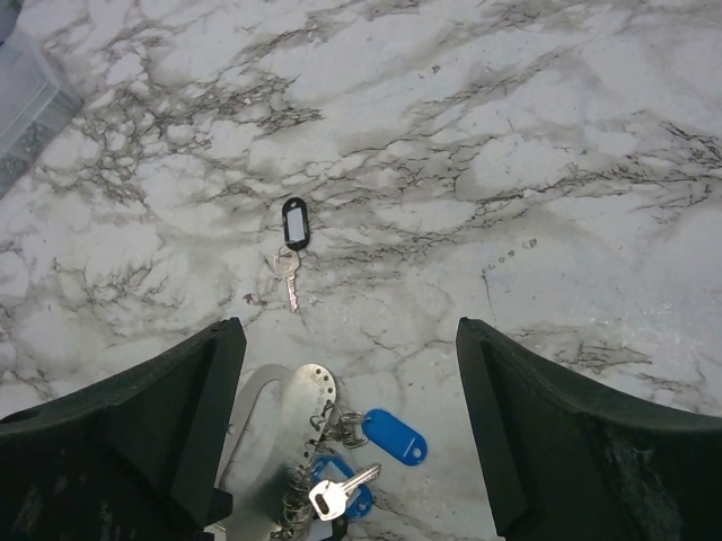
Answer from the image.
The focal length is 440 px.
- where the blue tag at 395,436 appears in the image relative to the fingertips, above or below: below
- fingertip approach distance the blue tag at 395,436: 2.8 centimeters
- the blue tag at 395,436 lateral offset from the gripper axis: right 2.7 centimeters
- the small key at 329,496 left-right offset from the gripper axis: left 1.8 centimeters
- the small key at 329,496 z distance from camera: 30.0 centimeters
